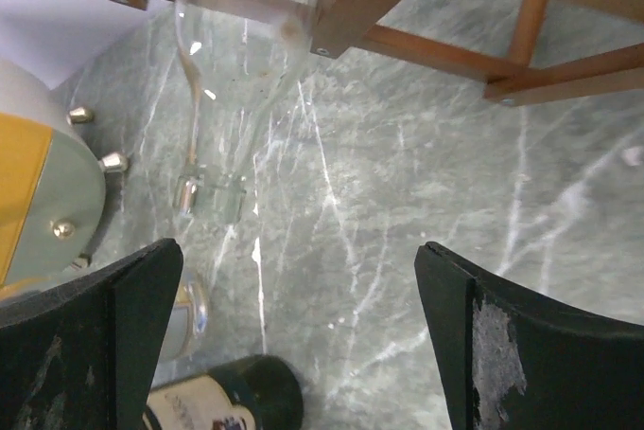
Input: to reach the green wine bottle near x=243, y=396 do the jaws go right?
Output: No.
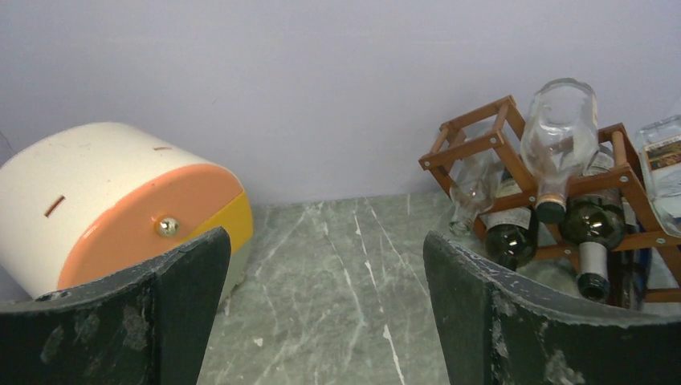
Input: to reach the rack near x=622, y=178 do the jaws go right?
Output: Yes.
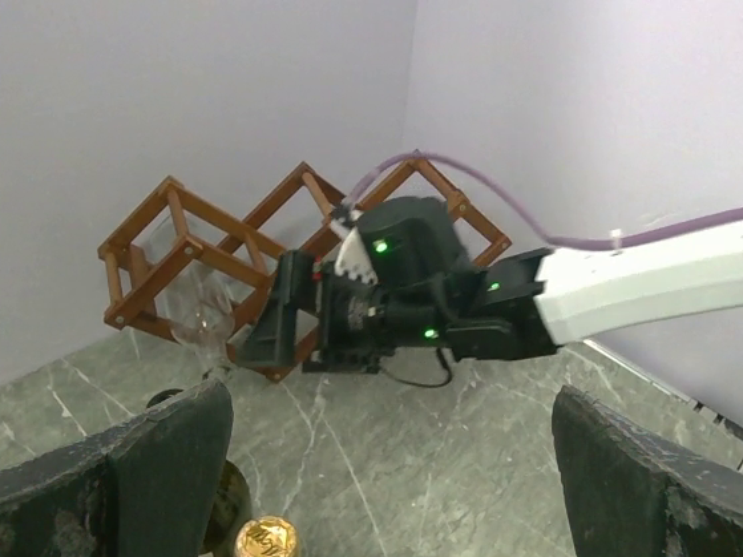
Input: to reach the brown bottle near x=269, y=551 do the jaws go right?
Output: No.
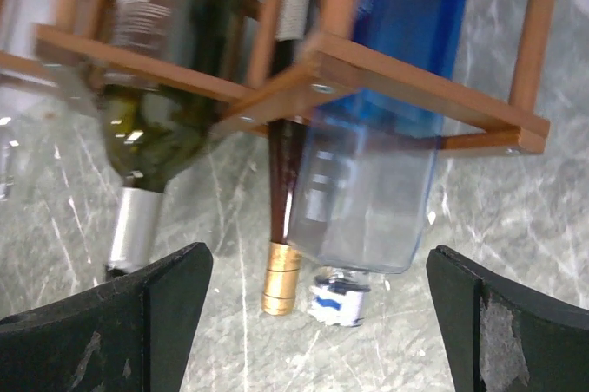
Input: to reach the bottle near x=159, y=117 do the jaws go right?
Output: No.
